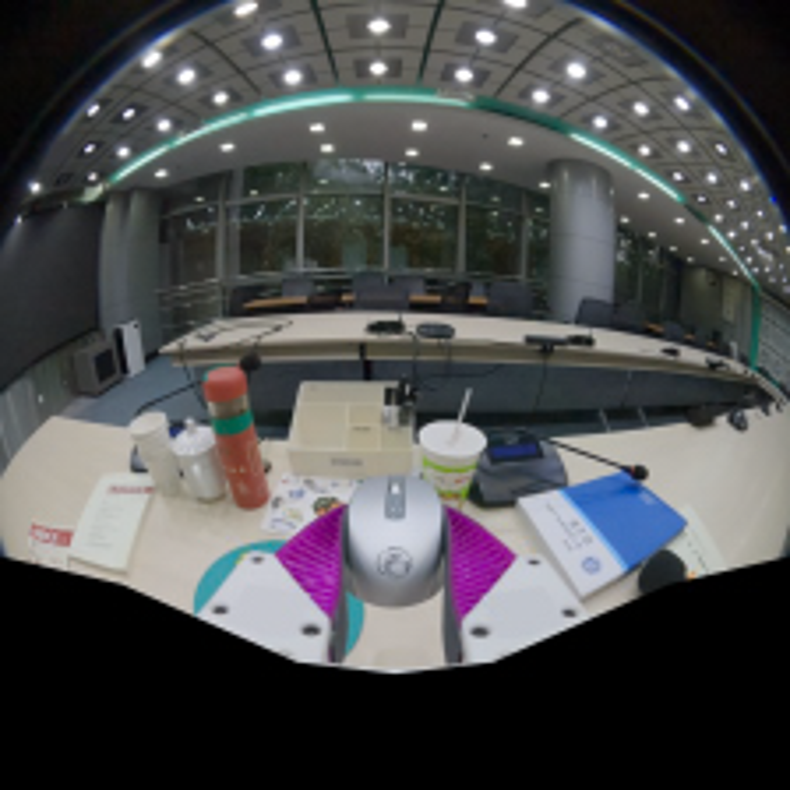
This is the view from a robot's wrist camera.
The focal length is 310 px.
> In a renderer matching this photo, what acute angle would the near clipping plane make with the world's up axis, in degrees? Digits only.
23
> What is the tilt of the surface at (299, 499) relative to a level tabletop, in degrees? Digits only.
0
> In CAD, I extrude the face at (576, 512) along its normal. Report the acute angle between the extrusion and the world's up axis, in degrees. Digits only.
2
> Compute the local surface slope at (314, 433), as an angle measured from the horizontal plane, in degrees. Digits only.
27
